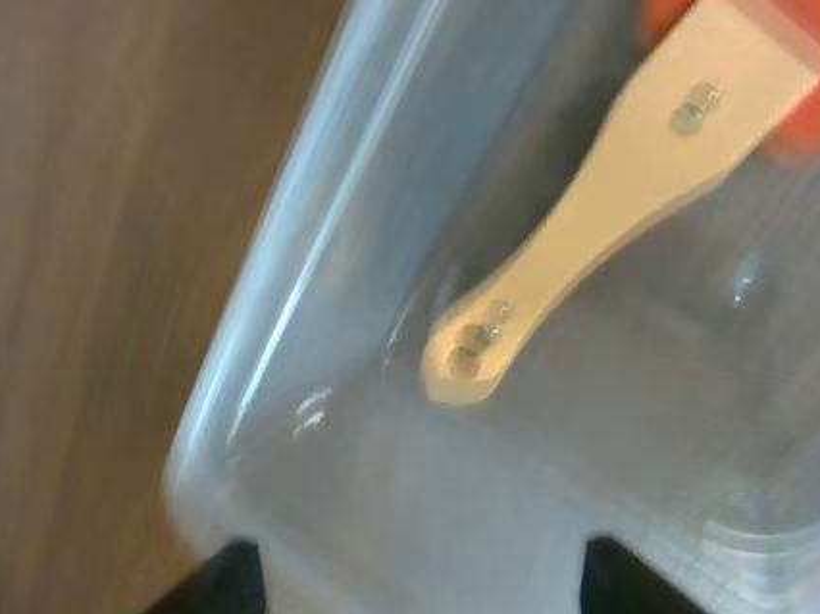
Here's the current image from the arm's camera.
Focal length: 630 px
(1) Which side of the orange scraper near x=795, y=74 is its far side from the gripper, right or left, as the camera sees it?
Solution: right
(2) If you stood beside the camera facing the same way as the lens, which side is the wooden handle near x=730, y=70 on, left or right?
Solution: right
